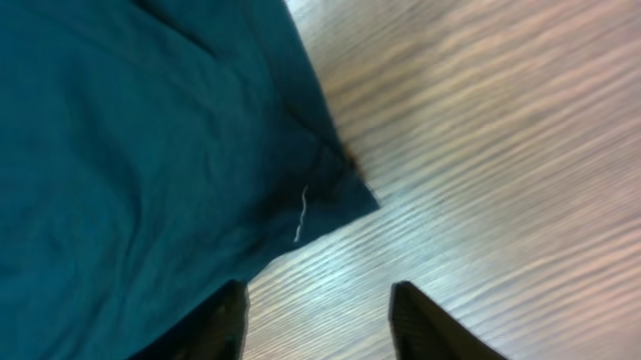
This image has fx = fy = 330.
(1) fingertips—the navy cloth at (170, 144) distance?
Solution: roughly 4.8in
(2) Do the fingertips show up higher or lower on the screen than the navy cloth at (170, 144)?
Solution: lower
